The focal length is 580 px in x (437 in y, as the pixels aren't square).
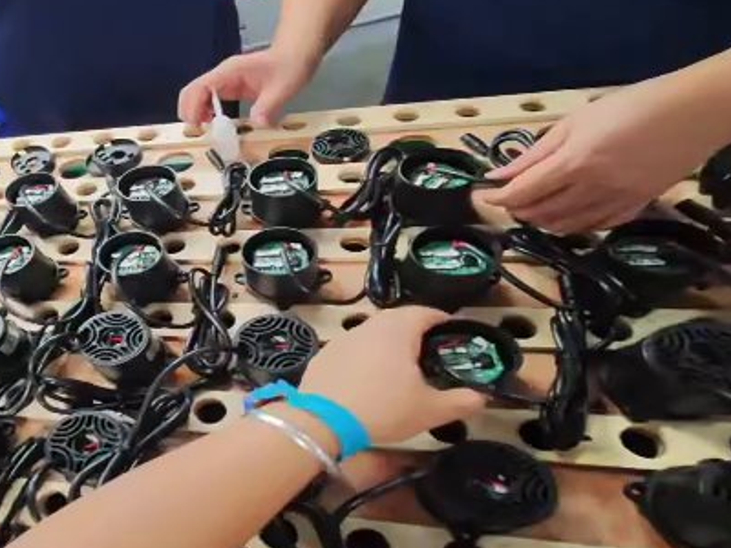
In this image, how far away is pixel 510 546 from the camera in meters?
0.400

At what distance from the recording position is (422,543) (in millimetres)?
391

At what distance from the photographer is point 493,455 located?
1.227 feet

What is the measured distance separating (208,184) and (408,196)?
18.2cm

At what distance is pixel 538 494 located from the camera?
1.177 feet

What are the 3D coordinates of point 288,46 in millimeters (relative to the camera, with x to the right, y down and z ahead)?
(-74, -293, 580)

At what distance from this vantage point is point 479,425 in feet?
1.450

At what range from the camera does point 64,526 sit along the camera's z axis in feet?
0.662

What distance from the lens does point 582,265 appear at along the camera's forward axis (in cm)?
48.7

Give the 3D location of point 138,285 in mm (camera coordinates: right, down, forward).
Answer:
(-188, 13, 474)

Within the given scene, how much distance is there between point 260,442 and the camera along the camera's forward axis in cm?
28.5

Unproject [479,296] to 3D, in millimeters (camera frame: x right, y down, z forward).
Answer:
(74, 22, 494)

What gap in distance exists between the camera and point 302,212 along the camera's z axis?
20.93 inches
